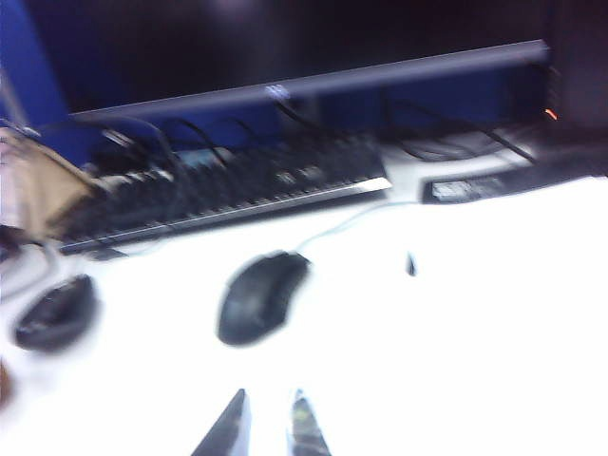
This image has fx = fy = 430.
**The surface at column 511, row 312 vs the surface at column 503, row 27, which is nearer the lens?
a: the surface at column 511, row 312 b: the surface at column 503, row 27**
a

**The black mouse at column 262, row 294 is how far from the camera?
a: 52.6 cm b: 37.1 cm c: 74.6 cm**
b

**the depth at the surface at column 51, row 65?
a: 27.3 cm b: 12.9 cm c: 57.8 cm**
c

